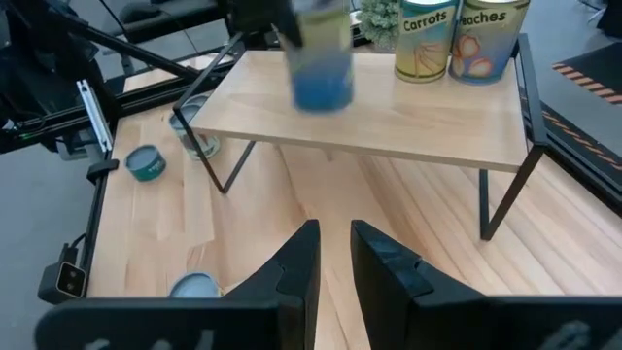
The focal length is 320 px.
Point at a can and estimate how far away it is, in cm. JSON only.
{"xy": [491, 17], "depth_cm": 32.5}
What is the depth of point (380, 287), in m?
0.074
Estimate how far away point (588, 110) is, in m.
1.643
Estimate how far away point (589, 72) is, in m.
1.830
